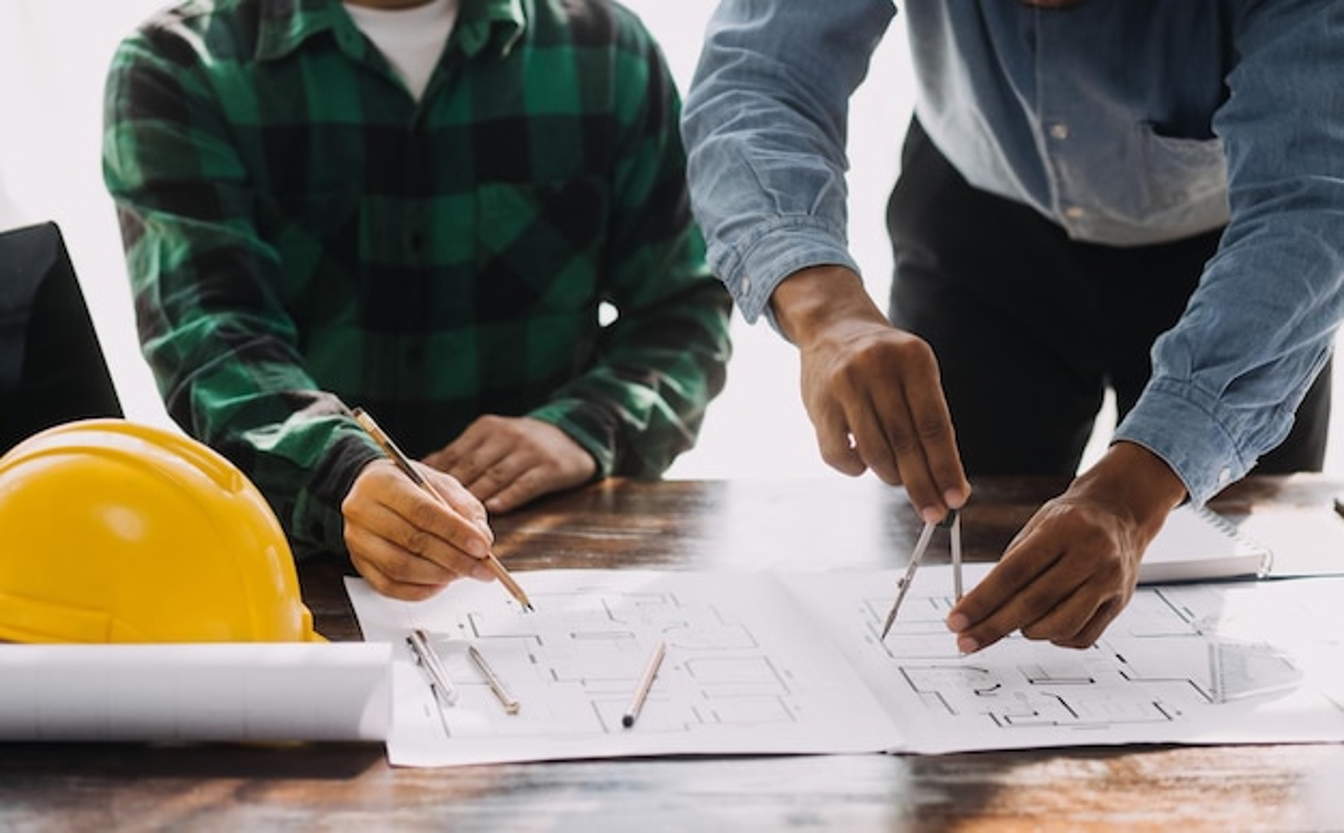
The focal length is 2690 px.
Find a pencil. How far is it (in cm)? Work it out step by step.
Position in the image: (436, 497)
Endpoints: (355, 408), (533, 608)
Size in pixels = √((533 − 355)² + (608 − 408)²) = 268 px
Physical size ≈ 16.6 cm
Distance = focal length × physical size ÷ size in pixels = 2690 × 16.6 ÷ 268 = 166.6 cm
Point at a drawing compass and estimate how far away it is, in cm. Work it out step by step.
Position in the image: (917, 559)
Endpoints: (883, 638), (960, 516)
Size in pixels = √((960 − 883)² + (638 − 516)²) = 144 px
Physical size ≈ 8.9 cm
Distance = focal length × physical size ÷ size in pixels = 2690 × 8.9 ÷ 144 = 166.3 cm
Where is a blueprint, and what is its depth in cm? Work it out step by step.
Position in the image: (606, 662)
Endpoints: (366, 636), (864, 683)
Size in pixels = √((864 − 366)² + (683 − 636)²) = 500 px
Physical size ≈ 29.5 cm
Distance = focal length × physical size ÷ size in pixels = 2690 × 29.5 ÷ 500 = 158.7 cm
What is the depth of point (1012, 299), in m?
2.12
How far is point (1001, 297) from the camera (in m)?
2.12
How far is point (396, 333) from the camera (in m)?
2.13
